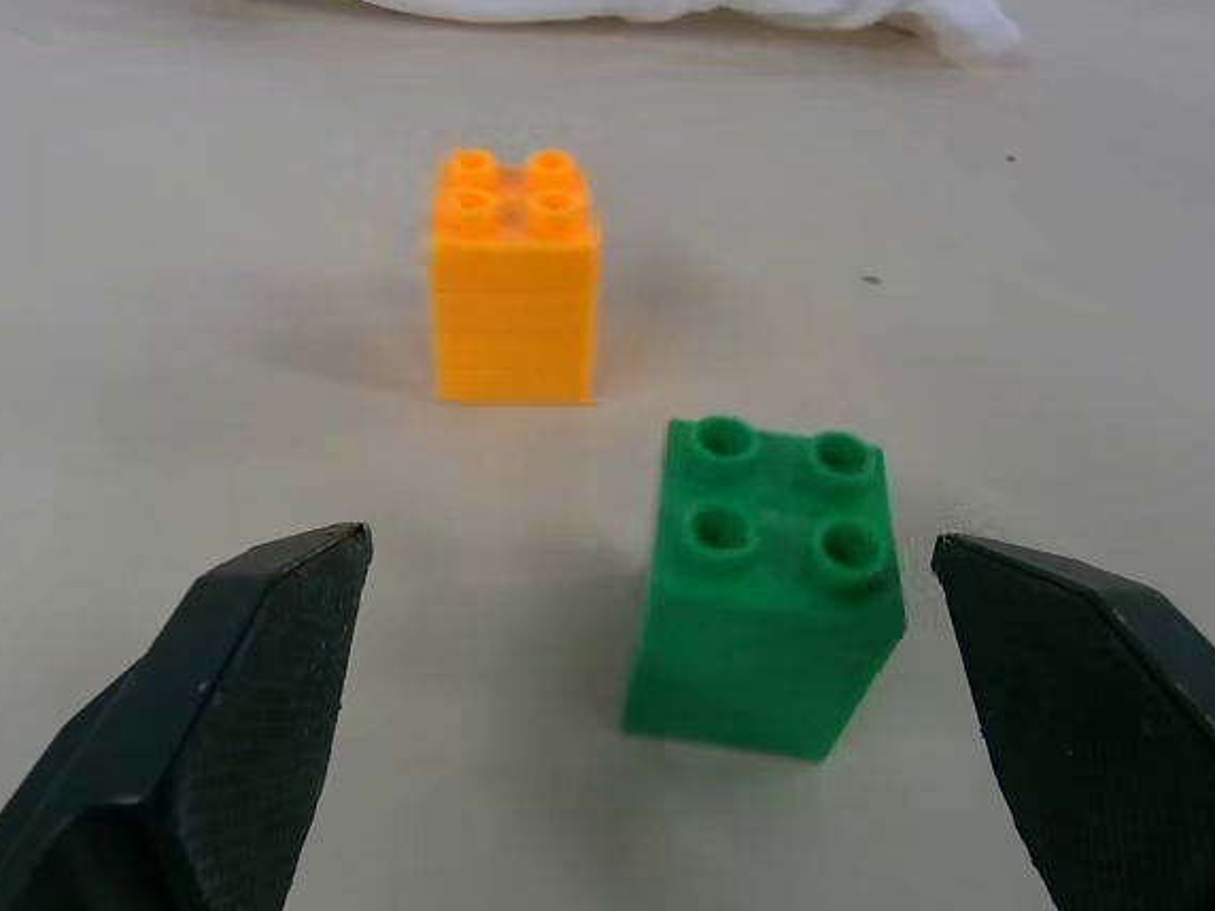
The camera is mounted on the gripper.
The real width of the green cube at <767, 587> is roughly 0.031 m.
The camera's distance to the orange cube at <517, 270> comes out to 0.159 m.
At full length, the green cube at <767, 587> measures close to 0.046 m.
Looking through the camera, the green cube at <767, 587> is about 0.104 m away.
